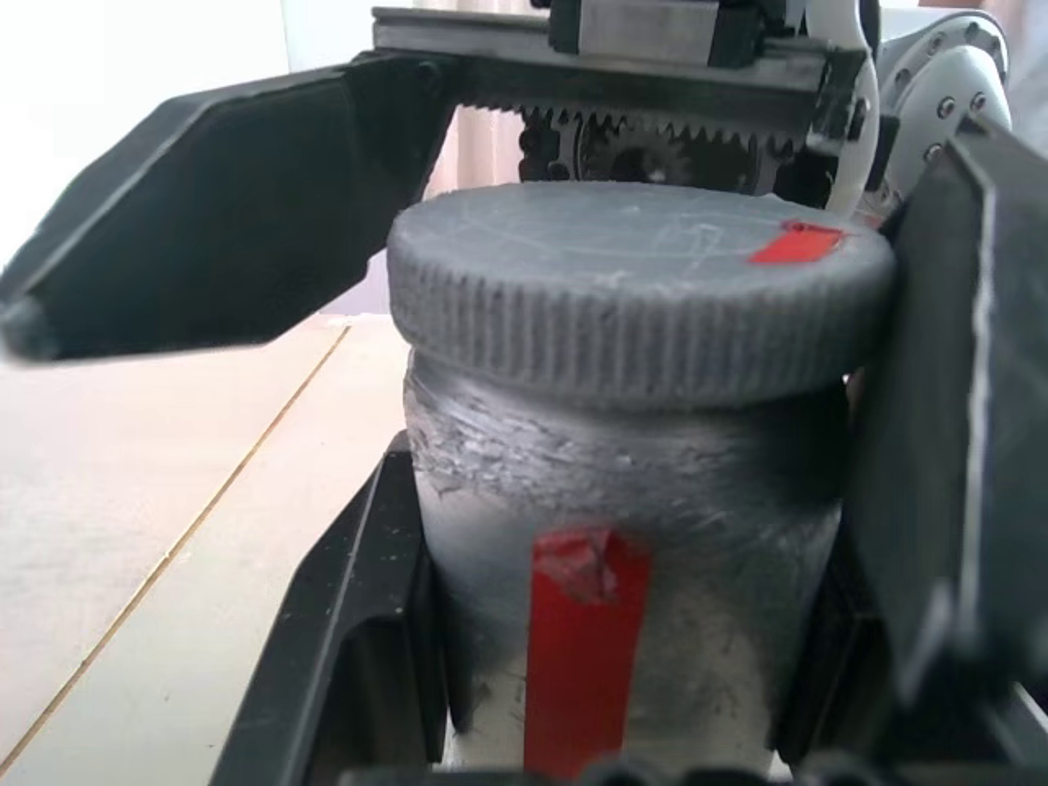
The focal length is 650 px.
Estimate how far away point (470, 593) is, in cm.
6.1
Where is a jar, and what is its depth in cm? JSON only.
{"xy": [632, 541], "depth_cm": 5.4}
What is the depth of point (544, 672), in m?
0.059
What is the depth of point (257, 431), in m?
0.452
